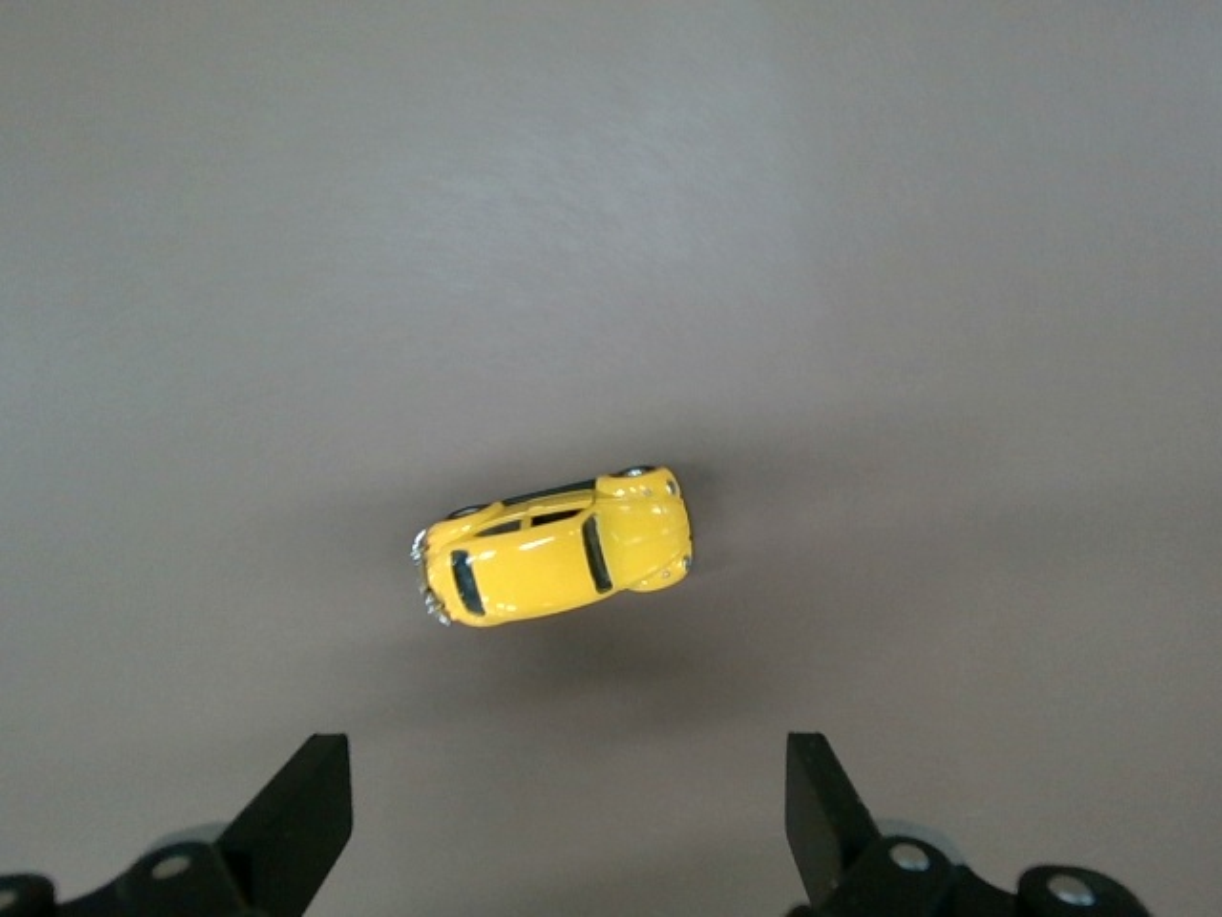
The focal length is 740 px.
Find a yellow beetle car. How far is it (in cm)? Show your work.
Pixel: (558, 554)
Edge pixels: (423, 583), (690, 518)
Size in pixels = √((690 - 423)² + (583 - 518)²) = 275 px
Physical size ≈ 10.9 cm
Distance = focal length × physical size / size in pixels = 740 × 10.9 / 275 = 29.3 cm
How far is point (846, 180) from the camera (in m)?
0.28
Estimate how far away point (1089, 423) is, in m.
0.30
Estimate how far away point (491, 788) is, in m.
0.33
